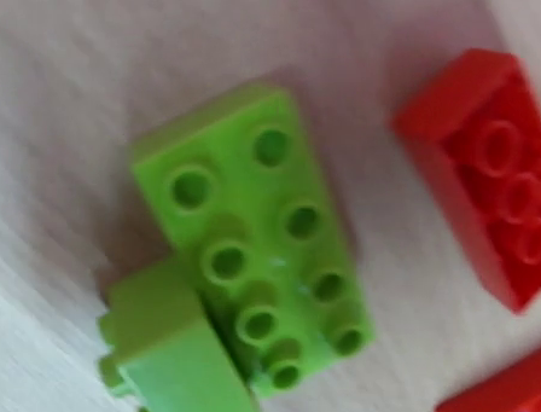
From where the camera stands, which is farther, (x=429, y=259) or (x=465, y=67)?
(x=429, y=259)

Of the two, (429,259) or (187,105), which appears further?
(429,259)

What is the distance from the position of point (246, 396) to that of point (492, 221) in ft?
0.244

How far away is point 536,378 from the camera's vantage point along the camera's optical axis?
16.3cm

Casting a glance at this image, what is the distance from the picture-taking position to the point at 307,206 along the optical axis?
0.319 feet

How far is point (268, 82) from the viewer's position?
0.109 metres

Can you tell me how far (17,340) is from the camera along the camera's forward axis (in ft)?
0.362

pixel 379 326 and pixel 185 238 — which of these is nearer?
pixel 185 238

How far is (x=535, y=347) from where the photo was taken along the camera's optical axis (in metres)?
0.174

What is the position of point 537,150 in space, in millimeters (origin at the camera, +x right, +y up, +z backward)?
(68, 15, -113)

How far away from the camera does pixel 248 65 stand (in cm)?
10.7

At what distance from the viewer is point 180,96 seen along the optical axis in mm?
104

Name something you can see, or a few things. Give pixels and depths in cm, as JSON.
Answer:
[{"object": "green legos", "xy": [249, 238], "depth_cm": 9.6}]

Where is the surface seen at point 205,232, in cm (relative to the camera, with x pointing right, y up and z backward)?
(-1.2, -0.5, -9.4)

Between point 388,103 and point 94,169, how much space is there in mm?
70

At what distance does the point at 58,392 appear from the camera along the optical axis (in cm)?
11.8

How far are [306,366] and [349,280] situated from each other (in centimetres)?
2.3
